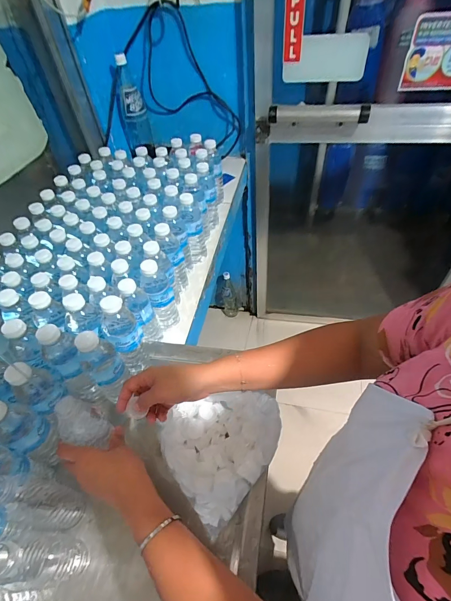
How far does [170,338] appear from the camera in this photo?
2.372 feet

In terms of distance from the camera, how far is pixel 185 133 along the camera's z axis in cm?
122.9

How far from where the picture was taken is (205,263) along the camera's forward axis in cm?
86.1

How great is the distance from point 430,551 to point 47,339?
49.1 centimetres

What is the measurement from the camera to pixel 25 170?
2.647ft

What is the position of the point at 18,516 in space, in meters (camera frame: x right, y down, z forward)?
(-0.281, 0.300, 0.388)

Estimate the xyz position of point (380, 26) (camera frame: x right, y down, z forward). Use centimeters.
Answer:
(67.5, -113.9, 157.6)

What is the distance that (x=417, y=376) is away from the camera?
26.0 cm

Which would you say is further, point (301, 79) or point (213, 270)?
point (301, 79)

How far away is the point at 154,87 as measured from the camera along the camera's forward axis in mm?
1170

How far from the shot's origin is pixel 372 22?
1.574 m

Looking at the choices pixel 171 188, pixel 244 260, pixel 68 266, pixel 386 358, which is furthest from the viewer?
pixel 244 260

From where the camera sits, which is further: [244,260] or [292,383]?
[244,260]

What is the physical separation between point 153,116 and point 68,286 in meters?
0.794

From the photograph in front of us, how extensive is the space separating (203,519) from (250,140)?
116.3cm

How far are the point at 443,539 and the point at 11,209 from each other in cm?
93.1

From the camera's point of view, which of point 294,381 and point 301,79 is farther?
point 301,79

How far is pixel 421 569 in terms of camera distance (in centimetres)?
15.7

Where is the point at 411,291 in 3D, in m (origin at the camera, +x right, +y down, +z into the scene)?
(1.177, -0.013, 1.995)

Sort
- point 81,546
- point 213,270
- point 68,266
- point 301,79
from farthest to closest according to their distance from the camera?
1. point 301,79
2. point 213,270
3. point 68,266
4. point 81,546

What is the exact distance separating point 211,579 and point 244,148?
1.236 metres

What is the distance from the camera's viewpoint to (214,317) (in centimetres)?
176.2

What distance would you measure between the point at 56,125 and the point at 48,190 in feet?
1.392
